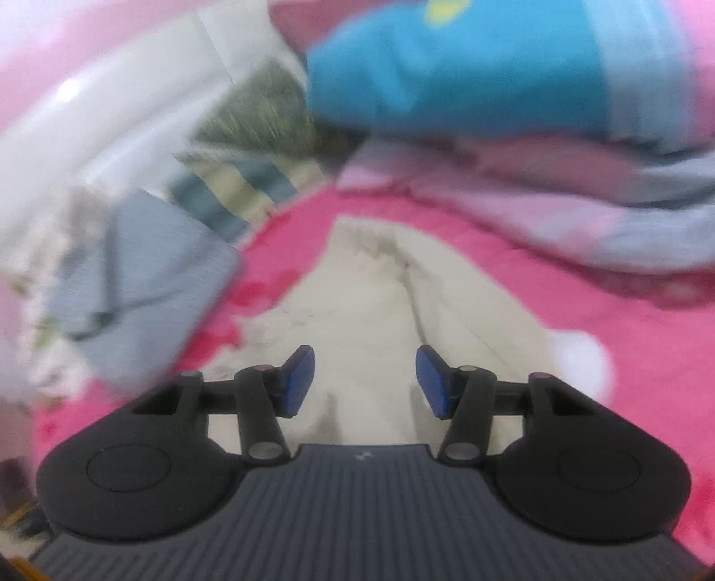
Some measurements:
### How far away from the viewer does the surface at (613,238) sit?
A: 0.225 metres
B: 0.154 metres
A

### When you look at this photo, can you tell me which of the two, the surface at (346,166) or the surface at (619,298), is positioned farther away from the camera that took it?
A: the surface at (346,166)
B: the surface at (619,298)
A

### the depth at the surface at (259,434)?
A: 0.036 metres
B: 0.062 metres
B

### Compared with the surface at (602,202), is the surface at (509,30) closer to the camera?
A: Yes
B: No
A

